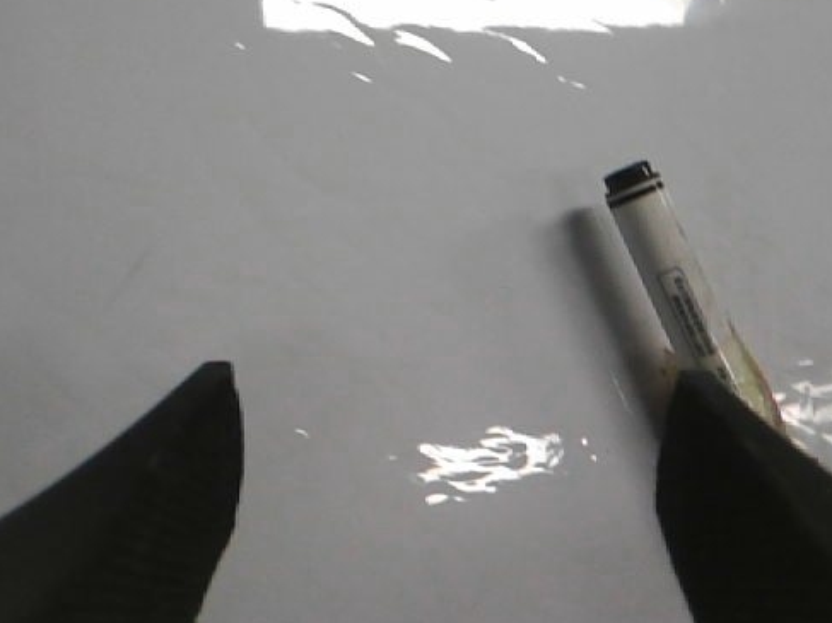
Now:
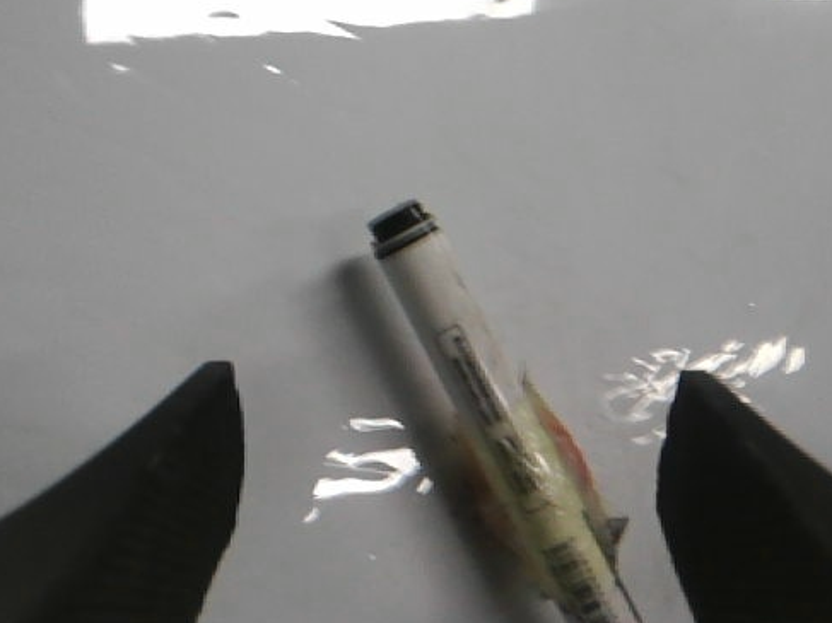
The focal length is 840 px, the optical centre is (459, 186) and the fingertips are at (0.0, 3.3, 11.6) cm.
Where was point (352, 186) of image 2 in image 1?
[582, 146]
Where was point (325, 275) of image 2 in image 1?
[559, 221]
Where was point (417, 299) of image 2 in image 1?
[644, 243]
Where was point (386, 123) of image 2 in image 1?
[616, 98]
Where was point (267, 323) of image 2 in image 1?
[512, 254]
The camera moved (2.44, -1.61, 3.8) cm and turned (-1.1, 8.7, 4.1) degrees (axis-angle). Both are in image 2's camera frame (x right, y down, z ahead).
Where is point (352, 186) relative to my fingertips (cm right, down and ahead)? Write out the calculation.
Same point in image 1: (582, 146)
Lens distortion: small
Without the rotation = (582, 146) rotated by (1.1, -8.7, -4.1) degrees = (450, 126)
Shift in x = 450 - 352 = 98 px
Pixels from centre = 450 - 459 = -9 px
Depth = (focal length * move right - pixels from centre * move ahead) / shift = (840 * 2.44 - (-9) * 3.8) / 98 = (2049.6 - (-34.2)) / 98 = 2083.8 / 98 = 21.3 cm
Right of the camera = (x - centre x) * depth / focal length = (352 - 459) * 21.3 / 840 = -2.7 cm
Down from the camera = (y - centre y) * depth / focal length = (186 - 186) * 21.3 / 840 = 0.0 cm
Offset = (right, down, depth) - fingertips = (-2.7, 0.0, 21.3) - (0.0, 3.3, 11.6) = (-2.7, -3.3, 9.7) cm
Would closing now pinch that exact spot? no
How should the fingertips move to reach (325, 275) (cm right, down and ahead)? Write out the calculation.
Same point in image 1: (559, 221)
Lens distortion: small
Without the rotation = (559, 221) rotated by (1.1, -8.7, -4.1) degrees = (433, 202)
Shift in x = 433 - 325 = 108 px
Pixels from centre = 433 - 459 = -26 px
Depth = (focal length * move right - pixels from centre * move ahead) / shift = (840 * 2.44 - (-26) * 3.8) / 108 = (2049.6 - (-98.8)) / 108 = 2148.4 / 108 = 19.9 cm
Right of the camera = (x - centre x) * depth / focal length = (325 - 459) * 19.9 / 840 = -3.2 cm
Down from the camera = (y - centre y) * depth / focal length = (275 - 186) * 19.9 / 840 = 2.1 cm
Offset = (right, down, depth) - fingertips = (-3.2, 2.1, 19.9) - (0.0, 3.3, 11.6) = (-3.2, -1.2, 8.3) cm
Would closing now pinch that exact spot? no
